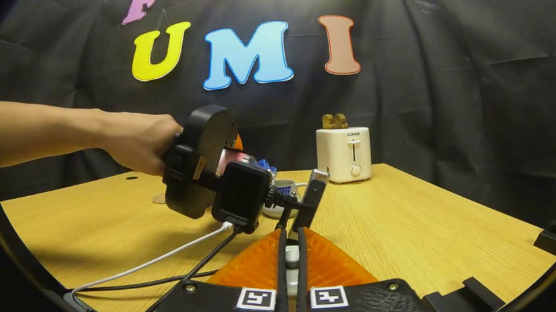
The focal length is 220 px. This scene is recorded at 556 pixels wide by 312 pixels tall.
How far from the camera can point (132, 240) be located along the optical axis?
261 mm

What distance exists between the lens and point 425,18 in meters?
0.552

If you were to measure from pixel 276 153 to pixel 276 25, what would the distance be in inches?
23.60

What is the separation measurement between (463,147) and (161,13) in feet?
4.792

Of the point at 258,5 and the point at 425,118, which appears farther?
the point at 258,5

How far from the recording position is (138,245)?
0.247 meters

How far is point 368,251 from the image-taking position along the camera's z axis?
9.06 inches

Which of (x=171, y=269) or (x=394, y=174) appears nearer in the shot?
(x=171, y=269)

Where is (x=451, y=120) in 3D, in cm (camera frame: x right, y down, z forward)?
(59.3, -12.1, 55.4)

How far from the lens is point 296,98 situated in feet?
2.505

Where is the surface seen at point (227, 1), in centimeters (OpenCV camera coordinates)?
(-25.2, -80.2, 73.2)

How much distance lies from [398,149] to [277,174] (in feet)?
1.564

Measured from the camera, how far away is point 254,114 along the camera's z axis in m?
0.774

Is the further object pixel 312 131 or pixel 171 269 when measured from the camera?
pixel 312 131

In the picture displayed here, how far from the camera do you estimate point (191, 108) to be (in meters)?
0.770

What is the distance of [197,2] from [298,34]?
0.559 m

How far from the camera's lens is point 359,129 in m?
0.539

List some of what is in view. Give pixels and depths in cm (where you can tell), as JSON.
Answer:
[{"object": "round coaster", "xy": [158, 199]}, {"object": "white toaster", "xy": [344, 153], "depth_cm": 54.5}, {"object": "teapot lid", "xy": [292, 257]}]
